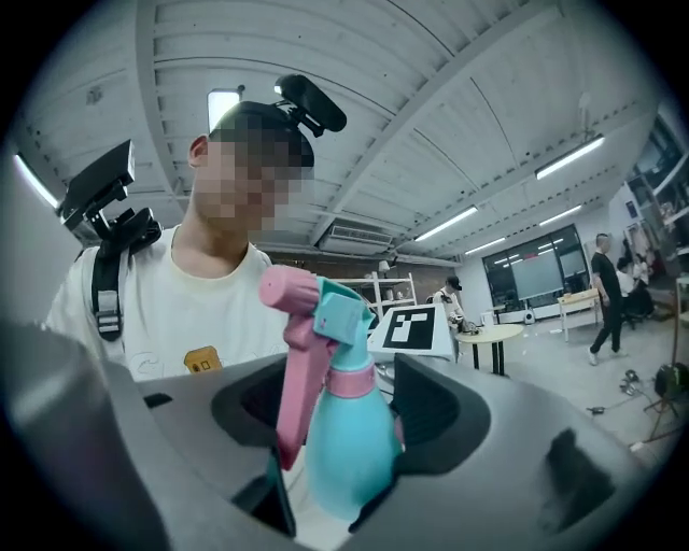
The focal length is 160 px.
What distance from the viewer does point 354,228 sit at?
2825mm

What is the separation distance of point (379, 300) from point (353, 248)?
3.975 feet

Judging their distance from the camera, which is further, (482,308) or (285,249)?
(482,308)

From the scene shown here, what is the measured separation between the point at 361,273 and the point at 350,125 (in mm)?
2871

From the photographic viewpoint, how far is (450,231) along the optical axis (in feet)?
12.211

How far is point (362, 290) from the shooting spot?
11.545 feet

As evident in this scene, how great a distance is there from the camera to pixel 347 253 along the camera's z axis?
3583 millimetres

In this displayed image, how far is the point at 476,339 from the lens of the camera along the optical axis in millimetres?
1775

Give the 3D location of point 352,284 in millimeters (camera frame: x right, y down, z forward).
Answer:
(67, 142, 3018)

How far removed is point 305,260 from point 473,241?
492.1 cm

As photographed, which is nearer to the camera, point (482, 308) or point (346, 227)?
point (346, 227)

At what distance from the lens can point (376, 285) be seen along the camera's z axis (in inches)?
114.53

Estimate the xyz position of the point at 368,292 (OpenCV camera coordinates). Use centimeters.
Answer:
(43.5, 33.4, 355.4)

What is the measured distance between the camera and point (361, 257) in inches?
146.14

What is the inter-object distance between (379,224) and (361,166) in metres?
1.413

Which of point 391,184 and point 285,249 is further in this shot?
point 285,249

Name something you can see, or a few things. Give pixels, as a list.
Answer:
- pink trigger (290, 366)

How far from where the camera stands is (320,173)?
178.1 centimetres
